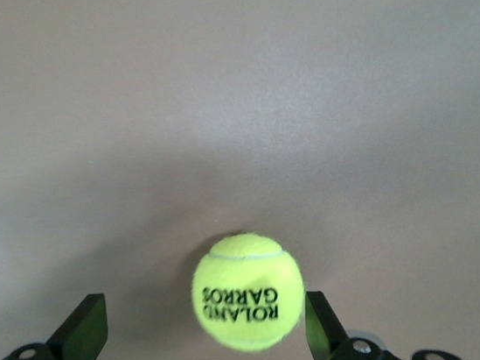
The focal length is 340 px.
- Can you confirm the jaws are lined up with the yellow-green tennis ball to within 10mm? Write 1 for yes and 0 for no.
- 0
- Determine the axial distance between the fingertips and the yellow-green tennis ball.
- ~29mm
